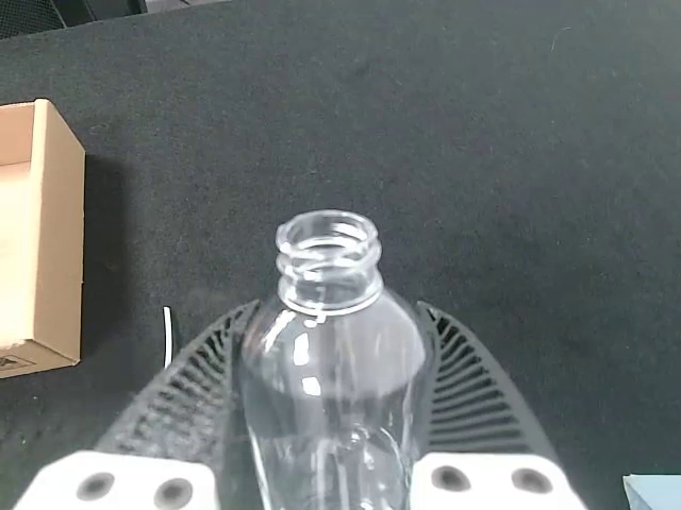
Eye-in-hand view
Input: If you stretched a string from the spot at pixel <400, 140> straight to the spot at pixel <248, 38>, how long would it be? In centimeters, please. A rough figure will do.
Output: It's about 16 cm.
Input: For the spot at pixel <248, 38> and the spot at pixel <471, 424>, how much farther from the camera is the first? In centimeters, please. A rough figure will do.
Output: Roughly 29 cm farther from the camera.
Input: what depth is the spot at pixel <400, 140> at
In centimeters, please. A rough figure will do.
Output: 35 cm, roughly.
